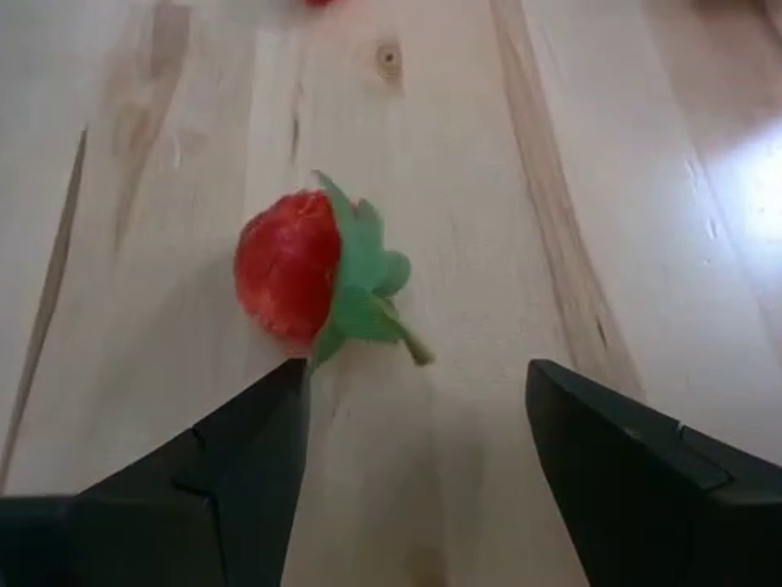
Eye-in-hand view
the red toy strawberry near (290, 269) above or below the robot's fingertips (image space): above
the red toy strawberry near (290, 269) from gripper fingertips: 0.04 meters
